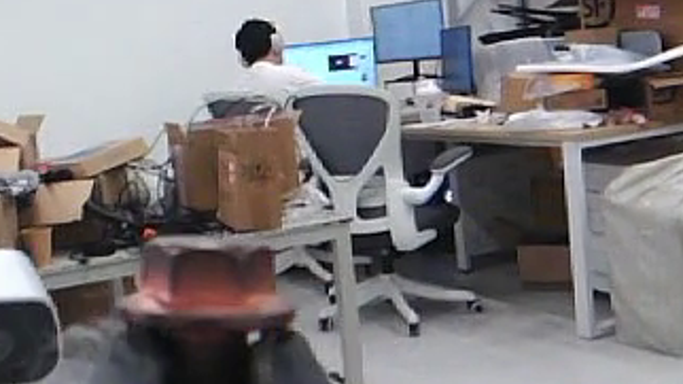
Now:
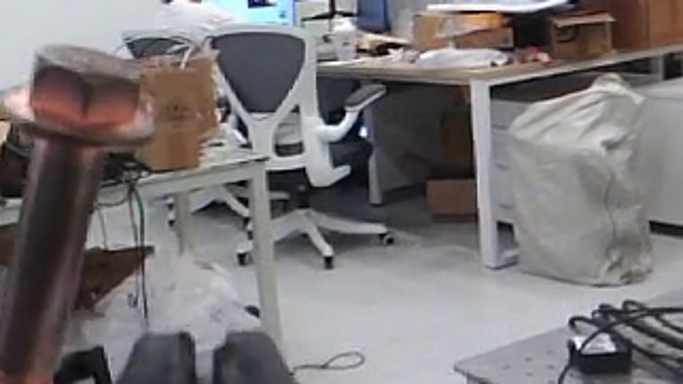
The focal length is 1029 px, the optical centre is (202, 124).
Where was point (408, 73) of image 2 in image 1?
[496, 135]
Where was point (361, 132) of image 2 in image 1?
[447, 196]
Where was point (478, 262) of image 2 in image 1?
[573, 332]
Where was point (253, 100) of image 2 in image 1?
[335, 162]
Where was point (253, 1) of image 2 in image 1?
[334, 64]
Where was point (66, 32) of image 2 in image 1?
[148, 93]
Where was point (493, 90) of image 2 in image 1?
[586, 152]
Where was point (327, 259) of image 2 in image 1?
[413, 326]
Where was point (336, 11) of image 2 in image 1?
[419, 74]
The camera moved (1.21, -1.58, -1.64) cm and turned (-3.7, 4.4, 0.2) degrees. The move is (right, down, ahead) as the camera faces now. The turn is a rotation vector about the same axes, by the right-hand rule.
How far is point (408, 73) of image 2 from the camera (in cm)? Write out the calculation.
Same point in image 1: (496, 135)
Lens distortion: small
With the camera's turn undone = (496, 135) rotated by (3.7, -4.4, -0.2) degrees = (412, 68)
Parallax in y = 68 - 73 = -5 px, too small to triangulate
Estimated depth ≈ 379.7 cm
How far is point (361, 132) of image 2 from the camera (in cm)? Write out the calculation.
Same point in image 1: (447, 196)
Lens distortion: small
With the camera's turn undone = (447, 196) rotated by (3.7, -4.4, -0.2) degrees = (364, 128)
Parallax in y = 128 - 132 = -4 px, too small to triangulate
Estimated depth ≈ 406.1 cm
